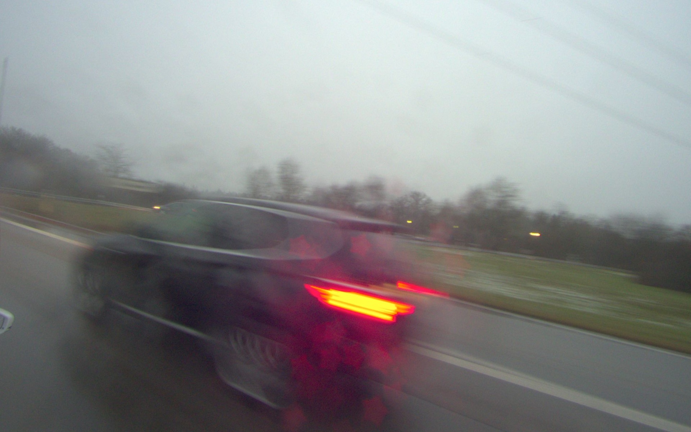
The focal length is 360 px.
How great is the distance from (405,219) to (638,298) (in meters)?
35.2

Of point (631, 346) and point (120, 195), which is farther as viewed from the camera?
point (120, 195)

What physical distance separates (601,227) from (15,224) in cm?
6627

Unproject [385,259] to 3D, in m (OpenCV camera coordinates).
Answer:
(0.26, 0.22, 2.42)

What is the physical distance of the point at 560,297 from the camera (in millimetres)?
23856

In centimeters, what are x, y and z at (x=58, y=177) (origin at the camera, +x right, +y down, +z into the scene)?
(-1037, -167, 1276)

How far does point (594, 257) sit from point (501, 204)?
65.4ft

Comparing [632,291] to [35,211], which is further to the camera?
[632,291]

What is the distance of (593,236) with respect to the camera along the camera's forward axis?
55731 mm

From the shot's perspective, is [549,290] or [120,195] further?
[549,290]

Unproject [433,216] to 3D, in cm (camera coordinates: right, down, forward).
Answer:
(1563, -158, 6440)

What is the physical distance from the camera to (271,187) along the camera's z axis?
5332 centimetres

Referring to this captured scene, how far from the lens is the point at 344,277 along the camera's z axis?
8.29ft

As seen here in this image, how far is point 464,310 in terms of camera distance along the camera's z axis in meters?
8.66

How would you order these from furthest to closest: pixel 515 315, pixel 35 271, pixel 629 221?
pixel 629 221, pixel 515 315, pixel 35 271

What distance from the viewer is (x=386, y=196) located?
55.0 m

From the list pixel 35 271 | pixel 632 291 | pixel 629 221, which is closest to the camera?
pixel 35 271

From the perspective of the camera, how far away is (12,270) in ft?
20.6

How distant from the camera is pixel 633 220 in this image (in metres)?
48.4

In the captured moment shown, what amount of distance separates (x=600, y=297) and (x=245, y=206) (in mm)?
43874

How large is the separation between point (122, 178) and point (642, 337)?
56.7 ft

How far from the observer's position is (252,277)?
2.84m

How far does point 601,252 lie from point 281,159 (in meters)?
53.9
